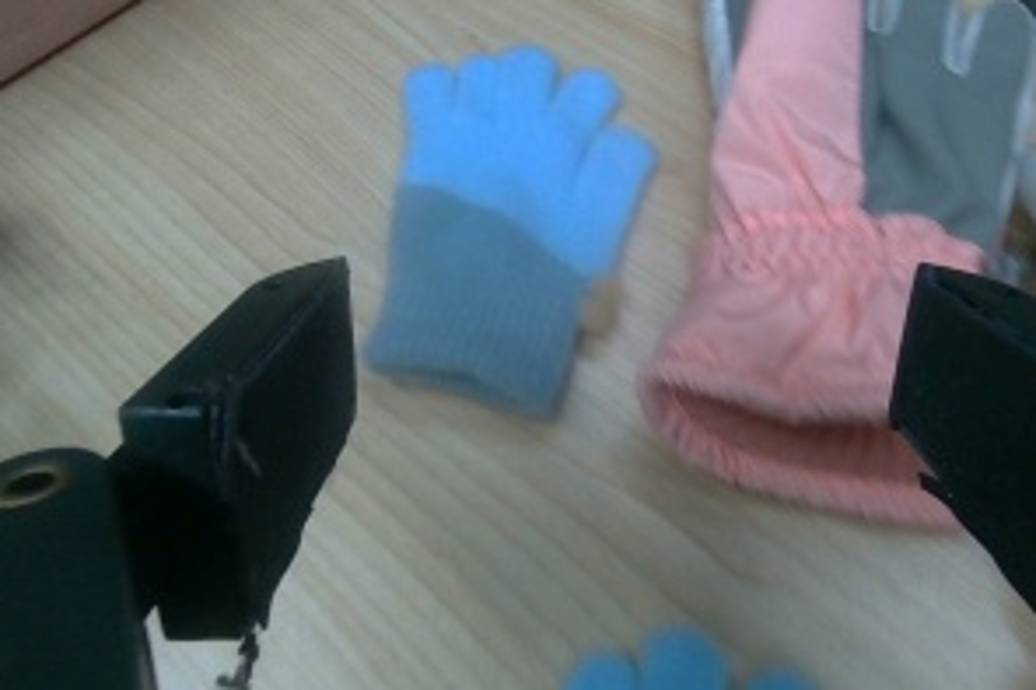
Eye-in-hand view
(1) To crop this photo so the pink glove at pixel (768,376) stays in but the light-blue knitted shark-face glove at pixel (526,176) is cut off, which side should I trim from, right or left?
Solution: left
(2) From the camera's view, a person staring at the pink glove at pixel (768,376) hears 'look at the light-blue knitted shark-face glove at pixel (526,176)'. Which way do they turn, right or left?
Solution: left
